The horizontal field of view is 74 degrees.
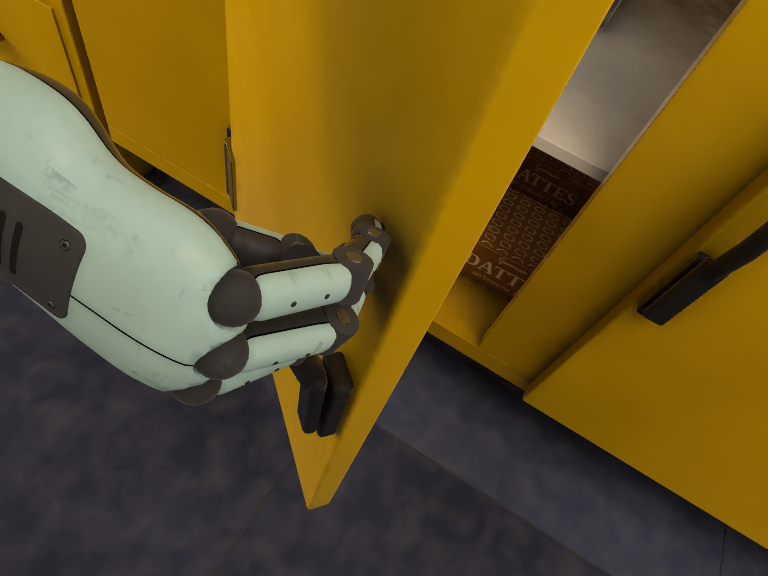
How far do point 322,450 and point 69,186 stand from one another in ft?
1.15

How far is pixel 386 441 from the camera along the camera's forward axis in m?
0.82

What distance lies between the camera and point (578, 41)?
0.430 ft

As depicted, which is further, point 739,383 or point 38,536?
point 38,536

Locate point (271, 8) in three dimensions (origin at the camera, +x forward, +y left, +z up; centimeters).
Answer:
(33.6, 7.4, 18.4)

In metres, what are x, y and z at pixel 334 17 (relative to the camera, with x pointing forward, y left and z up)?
(0.231, 0.022, 0.122)

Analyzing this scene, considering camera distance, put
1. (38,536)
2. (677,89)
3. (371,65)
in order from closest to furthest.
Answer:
1. (371,65)
2. (677,89)
3. (38,536)

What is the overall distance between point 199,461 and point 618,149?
0.69 metres

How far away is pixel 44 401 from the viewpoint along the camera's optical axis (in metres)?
0.75

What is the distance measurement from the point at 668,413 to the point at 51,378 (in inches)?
33.60

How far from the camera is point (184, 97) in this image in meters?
0.70

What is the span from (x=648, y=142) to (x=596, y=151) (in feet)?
0.28

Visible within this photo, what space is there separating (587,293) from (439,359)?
39.3cm

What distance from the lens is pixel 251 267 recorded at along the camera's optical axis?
0.15 meters

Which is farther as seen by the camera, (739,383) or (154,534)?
(154,534)

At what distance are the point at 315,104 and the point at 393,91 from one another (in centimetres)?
10.7

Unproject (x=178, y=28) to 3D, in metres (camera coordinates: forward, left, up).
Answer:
(0.615, 0.248, 0.313)

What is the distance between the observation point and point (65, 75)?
0.80 metres

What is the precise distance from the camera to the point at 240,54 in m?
0.48

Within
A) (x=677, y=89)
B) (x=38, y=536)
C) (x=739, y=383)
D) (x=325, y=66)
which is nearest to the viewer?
(x=325, y=66)

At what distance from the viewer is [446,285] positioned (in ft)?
0.73

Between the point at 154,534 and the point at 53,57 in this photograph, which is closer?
the point at 154,534

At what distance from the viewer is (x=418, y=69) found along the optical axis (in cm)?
16.7
